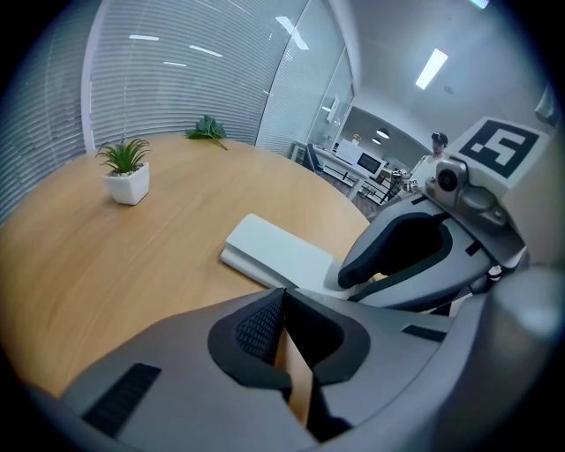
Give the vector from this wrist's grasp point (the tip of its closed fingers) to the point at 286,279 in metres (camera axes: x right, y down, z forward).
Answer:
(-0.004, 0.000, 0.017)

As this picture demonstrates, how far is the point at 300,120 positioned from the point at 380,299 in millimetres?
2025

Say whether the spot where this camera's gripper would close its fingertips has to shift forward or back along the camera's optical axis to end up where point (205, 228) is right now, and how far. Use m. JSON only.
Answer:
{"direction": "forward", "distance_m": 0.045}

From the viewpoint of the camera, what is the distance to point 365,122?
3213 millimetres

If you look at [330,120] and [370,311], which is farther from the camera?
[330,120]

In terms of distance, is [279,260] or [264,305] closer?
[264,305]

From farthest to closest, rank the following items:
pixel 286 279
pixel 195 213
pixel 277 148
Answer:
pixel 277 148 → pixel 195 213 → pixel 286 279

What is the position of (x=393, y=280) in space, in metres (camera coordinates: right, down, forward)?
(0.074, 0.037, 0.070)

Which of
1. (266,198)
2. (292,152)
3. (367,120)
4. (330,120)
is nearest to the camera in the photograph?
(266,198)

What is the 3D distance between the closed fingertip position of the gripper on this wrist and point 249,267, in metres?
0.044

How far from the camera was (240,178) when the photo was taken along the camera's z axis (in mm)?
289

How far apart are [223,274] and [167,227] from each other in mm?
96

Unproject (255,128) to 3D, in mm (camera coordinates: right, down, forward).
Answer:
(-242, -866, 1020)

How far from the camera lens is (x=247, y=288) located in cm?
12.0

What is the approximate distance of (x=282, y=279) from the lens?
129 millimetres

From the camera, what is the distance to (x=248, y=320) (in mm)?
62

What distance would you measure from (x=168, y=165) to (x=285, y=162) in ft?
1.412

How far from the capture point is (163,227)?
0.431ft

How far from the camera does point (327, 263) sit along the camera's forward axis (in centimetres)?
14.2

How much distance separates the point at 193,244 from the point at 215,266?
0.039m

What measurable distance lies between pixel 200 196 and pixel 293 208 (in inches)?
6.69

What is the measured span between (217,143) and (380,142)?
518.5 centimetres

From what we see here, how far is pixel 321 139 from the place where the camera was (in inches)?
94.45

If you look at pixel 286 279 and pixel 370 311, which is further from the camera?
pixel 286 279

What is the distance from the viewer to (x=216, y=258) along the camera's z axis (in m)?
0.131

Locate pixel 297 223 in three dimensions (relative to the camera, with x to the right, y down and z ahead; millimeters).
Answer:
(26, -3, 228)

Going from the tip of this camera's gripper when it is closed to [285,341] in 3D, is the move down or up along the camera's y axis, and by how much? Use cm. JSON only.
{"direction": "down", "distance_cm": 4.8}
